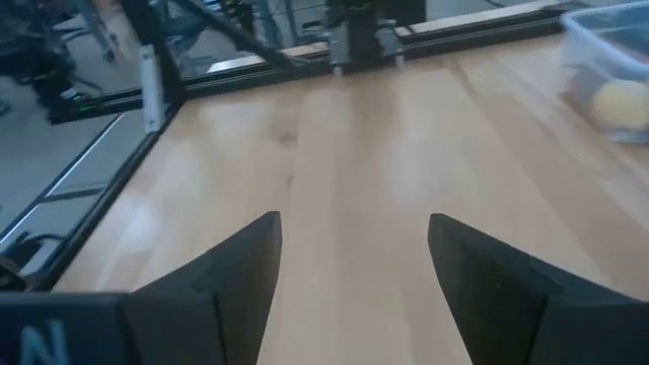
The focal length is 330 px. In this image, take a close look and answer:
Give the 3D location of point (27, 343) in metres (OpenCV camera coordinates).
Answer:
(-0.031, 0.017, 0.034)

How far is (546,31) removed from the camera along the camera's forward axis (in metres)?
0.535

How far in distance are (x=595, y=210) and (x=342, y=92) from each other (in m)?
0.360

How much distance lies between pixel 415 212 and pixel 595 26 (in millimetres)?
323

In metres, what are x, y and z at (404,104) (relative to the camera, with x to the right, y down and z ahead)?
(0.109, -0.108, 0.455)

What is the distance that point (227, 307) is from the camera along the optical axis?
2.65 inches

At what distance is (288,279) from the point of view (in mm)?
272

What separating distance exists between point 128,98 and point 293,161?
0.420 metres

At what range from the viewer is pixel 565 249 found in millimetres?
244

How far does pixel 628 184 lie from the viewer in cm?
28.0

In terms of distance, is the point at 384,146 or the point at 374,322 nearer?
the point at 374,322

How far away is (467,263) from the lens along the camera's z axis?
0.276ft

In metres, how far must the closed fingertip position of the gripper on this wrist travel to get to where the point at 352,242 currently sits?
0.183

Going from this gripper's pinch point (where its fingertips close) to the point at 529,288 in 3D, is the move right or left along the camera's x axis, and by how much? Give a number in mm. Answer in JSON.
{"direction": "right", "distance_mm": 29}

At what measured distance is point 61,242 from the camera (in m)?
0.343

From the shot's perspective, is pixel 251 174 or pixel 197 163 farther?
pixel 197 163

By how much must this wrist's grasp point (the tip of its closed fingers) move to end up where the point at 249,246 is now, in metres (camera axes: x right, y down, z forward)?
(-0.029, -0.003, -0.029)

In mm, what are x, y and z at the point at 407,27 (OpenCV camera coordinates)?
(154, -291, 615)

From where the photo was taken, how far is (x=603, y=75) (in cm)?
31.3

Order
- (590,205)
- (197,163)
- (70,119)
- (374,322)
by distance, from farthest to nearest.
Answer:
(70,119) > (197,163) > (590,205) > (374,322)

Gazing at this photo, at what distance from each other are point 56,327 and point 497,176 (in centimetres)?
34.3

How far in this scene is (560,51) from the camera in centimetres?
48.7

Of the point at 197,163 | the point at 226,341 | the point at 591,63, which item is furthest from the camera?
the point at 197,163

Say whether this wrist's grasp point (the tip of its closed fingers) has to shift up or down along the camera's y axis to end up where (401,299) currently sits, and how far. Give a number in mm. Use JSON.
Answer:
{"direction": "down", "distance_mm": 67}

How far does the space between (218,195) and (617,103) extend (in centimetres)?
41.3

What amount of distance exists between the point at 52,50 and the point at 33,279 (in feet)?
1.638
